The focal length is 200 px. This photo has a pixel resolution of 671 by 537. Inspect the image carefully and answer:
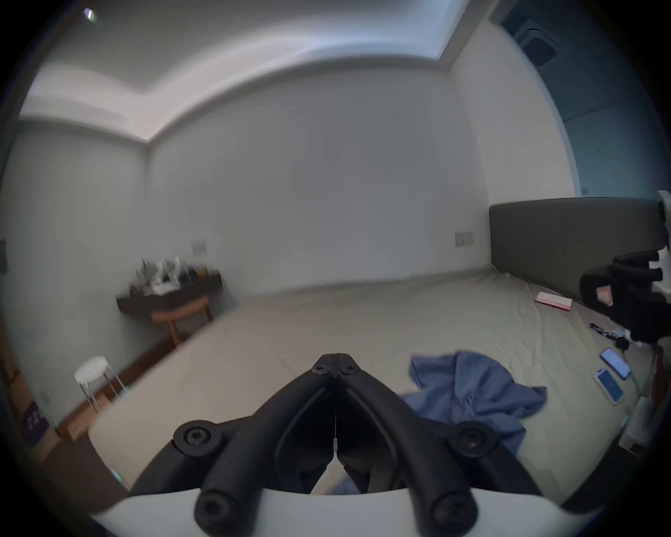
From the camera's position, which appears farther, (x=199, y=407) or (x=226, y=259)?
(x=226, y=259)

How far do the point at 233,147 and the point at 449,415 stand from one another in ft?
6.555

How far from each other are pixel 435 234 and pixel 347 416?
4.885 feet

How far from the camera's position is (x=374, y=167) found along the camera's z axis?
1279mm

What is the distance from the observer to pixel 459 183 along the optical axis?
123.8cm

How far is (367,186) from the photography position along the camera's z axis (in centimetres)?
130.8

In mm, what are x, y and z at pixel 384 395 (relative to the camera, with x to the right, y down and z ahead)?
(20, 51, 68)

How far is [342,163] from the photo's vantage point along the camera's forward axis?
1288 millimetres

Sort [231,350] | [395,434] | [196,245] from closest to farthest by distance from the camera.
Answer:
1. [395,434]
2. [231,350]
3. [196,245]

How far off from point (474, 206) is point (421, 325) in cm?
114.2

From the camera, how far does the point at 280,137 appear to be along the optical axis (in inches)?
50.11

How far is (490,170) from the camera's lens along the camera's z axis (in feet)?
3.629

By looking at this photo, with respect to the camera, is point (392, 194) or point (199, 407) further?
point (392, 194)

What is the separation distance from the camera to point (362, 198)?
132.6 cm

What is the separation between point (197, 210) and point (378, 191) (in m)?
1.522

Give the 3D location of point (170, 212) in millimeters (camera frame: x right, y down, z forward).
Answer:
(-1610, -554, 1443)

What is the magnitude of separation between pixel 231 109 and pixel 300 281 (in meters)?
1.690

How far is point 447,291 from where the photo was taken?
3.422 ft

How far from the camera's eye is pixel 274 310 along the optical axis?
1151mm

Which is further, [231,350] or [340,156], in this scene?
[340,156]

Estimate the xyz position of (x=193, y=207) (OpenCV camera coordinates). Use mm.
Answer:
(-1265, -553, 1419)

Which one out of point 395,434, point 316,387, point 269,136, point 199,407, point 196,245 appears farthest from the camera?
point 196,245

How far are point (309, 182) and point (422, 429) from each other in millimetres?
1466
